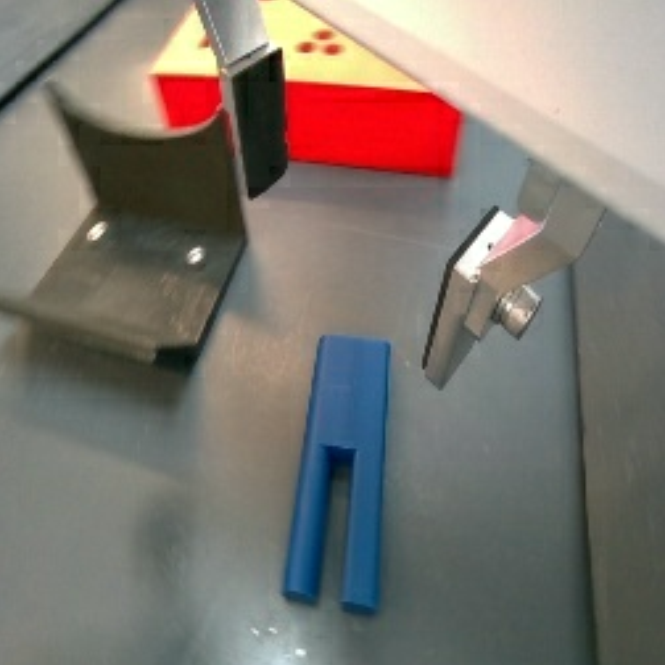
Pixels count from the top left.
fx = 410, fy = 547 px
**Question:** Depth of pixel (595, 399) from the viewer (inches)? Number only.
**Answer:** 8.0

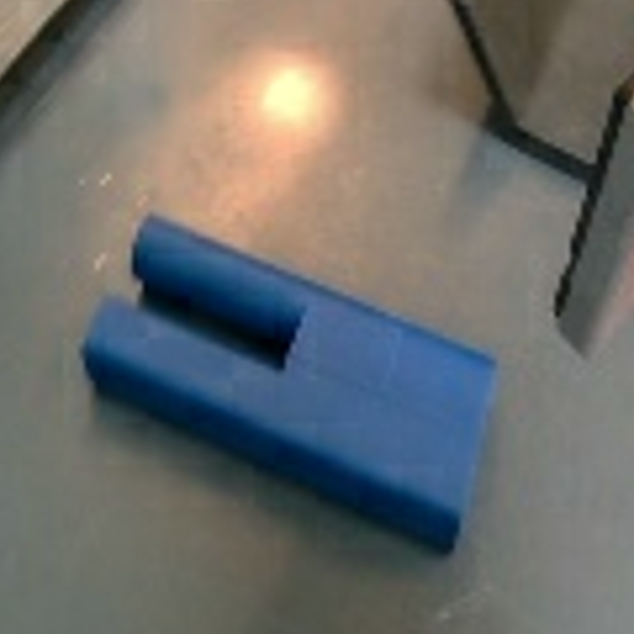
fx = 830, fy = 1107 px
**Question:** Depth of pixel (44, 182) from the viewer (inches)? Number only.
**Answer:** 10.0

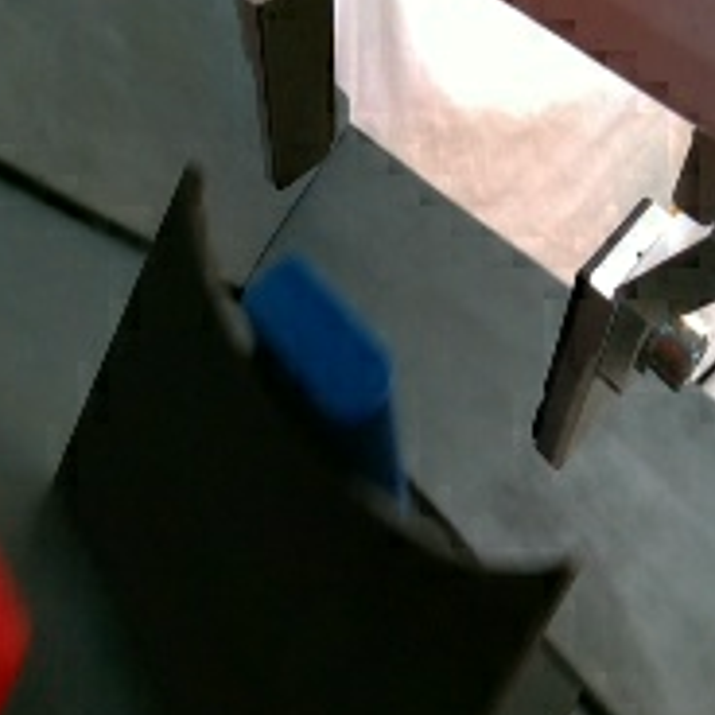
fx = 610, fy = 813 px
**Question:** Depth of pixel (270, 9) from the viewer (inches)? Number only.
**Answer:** 5.2

